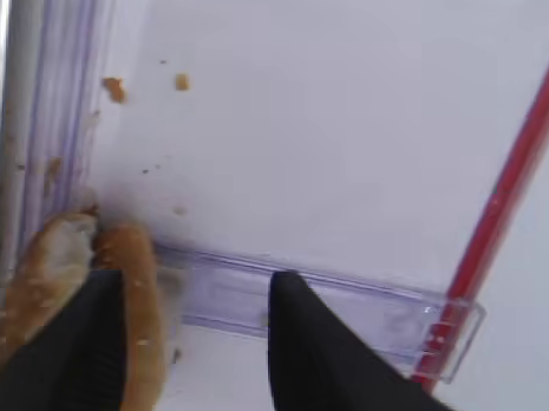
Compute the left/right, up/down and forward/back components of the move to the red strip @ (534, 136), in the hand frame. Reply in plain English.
Using the gripper's own axes, the move from the fingertips to the red strip @ (534, 136) is 0.121 meters to the right, 0.005 meters up and 0.097 meters forward.
